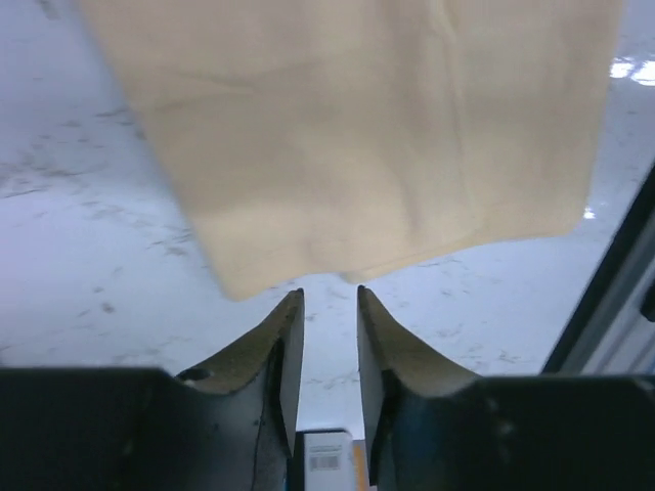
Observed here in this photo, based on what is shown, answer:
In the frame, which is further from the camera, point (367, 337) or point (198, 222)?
point (198, 222)

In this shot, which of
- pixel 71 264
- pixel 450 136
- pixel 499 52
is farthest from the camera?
pixel 71 264

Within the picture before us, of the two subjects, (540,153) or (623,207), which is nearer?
(540,153)

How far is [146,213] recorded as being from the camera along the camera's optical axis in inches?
8.71

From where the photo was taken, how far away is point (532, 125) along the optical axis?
0.689 feet

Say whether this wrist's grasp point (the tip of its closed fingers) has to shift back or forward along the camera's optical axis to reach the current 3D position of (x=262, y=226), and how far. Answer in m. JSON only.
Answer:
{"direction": "forward", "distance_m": 0.083}

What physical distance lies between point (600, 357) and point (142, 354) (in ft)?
1.185

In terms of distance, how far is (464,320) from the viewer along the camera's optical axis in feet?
0.955

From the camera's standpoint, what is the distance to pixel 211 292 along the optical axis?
0.257m

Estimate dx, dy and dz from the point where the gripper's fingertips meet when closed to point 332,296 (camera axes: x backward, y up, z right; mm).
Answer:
(-117, -14, 1)

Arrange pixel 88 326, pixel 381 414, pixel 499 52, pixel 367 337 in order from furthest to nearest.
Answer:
pixel 88 326 > pixel 499 52 > pixel 367 337 > pixel 381 414

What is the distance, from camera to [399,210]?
233 millimetres

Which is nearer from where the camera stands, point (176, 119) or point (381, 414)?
point (381, 414)

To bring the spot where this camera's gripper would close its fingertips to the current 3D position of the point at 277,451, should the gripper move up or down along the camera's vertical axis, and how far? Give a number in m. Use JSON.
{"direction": "down", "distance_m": 0.029}

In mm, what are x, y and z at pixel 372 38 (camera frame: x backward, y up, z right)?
(-180, 95, 17)

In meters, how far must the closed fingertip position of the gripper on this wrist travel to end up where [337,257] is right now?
0.101

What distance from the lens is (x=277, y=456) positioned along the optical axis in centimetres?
9.2

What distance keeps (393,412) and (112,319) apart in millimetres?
250

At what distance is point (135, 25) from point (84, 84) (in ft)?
0.123

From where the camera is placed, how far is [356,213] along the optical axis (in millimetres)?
232

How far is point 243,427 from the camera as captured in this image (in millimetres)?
59

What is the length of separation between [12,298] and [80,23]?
0.575 feet

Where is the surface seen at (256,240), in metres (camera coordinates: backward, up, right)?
(-0.237, 0.004, -0.045)

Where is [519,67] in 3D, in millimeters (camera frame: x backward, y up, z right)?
(-193, 88, 90)

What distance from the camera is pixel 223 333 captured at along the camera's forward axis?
0.915 feet

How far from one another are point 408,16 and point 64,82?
0.518 ft
